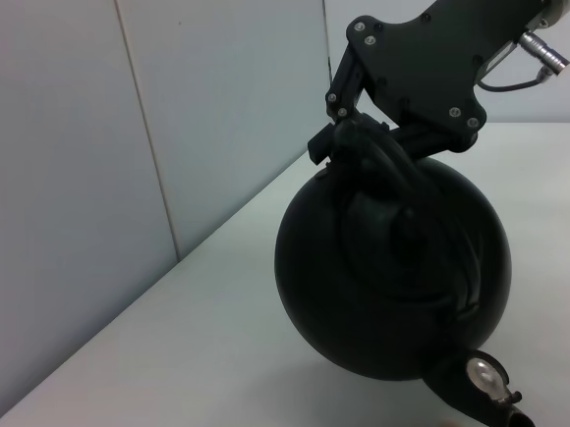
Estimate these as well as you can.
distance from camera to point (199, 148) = 60.3 cm
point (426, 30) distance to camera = 29.5 cm
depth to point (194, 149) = 59.5 cm
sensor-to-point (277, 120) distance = 74.1 cm
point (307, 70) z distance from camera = 80.0 cm
